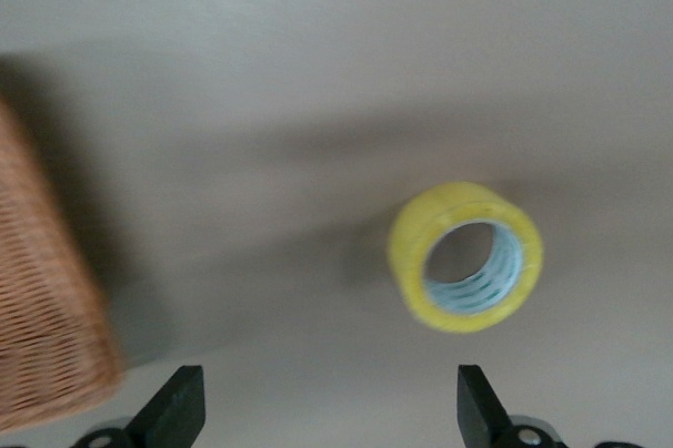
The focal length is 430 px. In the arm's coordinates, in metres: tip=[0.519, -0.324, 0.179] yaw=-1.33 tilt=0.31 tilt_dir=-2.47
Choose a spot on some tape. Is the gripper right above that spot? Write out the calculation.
Tape: at (472, 304)
Spot straight below the gripper: (312, 211)
Error right in the image ≈ 0.118 m
Error up in the image ≈ -0.073 m
Image right, in the arm's axes = (cos(yaw), sin(yaw)) = (cos(-1.33), sin(-1.33)) = (0.238, -0.971)
Image up, in the arm's axes = (-sin(yaw), cos(yaw)) = (0.971, 0.238)
Move = error right * image right + error up * image up = 0.118 * (0.238, -0.971) + (-0.073) * (0.971, 0.238) = (-0.043, -0.132) m
Target = tip + move = (0.519, -0.324) + (-0.043, -0.132) = (0.476, -0.456) m
Length of the move = sqrt((-0.043)^2 + (-0.132)^2) = 0.139 m
Lined up (within 0.02 m)? 0.139 >= 0.02, so no
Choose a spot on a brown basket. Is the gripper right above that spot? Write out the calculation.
Brown basket: at (60, 362)
Spot straight below the gripper: (312, 211)
Error right in the image ≈ -0.179 m
Error up in the image ≈ -0.078 m
Image right, in the arm's axes = (cos(yaw), sin(yaw)) = (cos(-1.33), sin(-1.33)) = (0.238, -0.971)
Image up, in the arm's axes = (-sin(yaw), cos(yaw)) = (0.971, 0.238)
Move = error right * image right + error up * image up = -0.179 * (0.238, -0.971) + (-0.078) * (0.971, 0.238) = (-0.118, 0.155) m
Target = tip + move = (0.519, -0.324) + (-0.118, 0.155) = (0.401, -0.169) m
Length of the move = sqrt((-0.118)^2 + 0.155^2) = 0.195 m
Lined up (within 0.02 m)? 0.195 >= 0.02, so no
